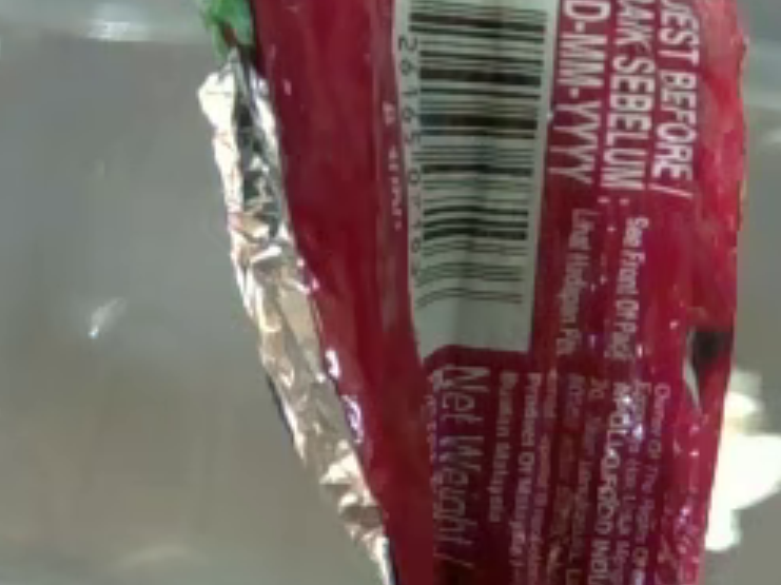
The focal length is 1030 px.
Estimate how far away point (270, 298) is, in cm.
8.4
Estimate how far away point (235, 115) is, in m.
0.082
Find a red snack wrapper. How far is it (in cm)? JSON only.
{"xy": [472, 102], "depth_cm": 8.9}
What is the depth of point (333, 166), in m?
0.084
